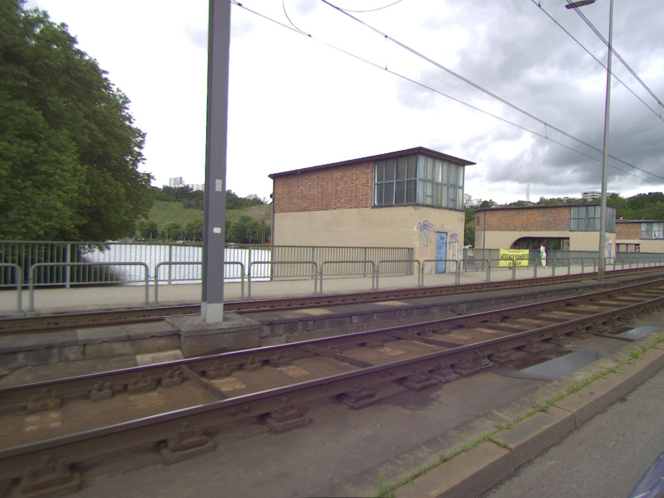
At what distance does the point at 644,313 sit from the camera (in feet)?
26.7

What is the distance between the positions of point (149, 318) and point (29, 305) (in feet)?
8.87

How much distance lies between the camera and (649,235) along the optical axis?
55430 millimetres

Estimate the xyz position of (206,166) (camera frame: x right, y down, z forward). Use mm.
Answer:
(-1722, -1103, 5756)

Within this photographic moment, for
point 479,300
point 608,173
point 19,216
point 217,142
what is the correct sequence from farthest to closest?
1. point 19,216
2. point 608,173
3. point 479,300
4. point 217,142

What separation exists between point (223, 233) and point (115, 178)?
172 ft

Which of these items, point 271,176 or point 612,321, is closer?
point 612,321

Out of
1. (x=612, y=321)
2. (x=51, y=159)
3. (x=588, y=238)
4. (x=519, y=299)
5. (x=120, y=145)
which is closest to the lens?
(x=612, y=321)

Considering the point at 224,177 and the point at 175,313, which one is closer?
the point at 224,177

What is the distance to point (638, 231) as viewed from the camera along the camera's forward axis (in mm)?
56257

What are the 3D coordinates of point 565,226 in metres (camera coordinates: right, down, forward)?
(22.39, -2.06, 38.58)

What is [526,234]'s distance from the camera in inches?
1632

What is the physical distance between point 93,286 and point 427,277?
471 inches

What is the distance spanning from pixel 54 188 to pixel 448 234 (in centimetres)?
2326

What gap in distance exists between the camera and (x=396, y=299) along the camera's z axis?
9181mm

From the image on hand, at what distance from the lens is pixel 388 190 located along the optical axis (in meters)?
19.7

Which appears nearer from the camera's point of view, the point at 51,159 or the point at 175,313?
the point at 175,313

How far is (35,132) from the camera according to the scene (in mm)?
25181

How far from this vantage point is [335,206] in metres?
22.6

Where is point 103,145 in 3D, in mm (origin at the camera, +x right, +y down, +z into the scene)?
(-23441, -10317, 43344)

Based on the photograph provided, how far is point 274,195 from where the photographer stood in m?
27.0

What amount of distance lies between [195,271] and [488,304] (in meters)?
8.55

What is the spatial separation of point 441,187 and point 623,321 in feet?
41.7
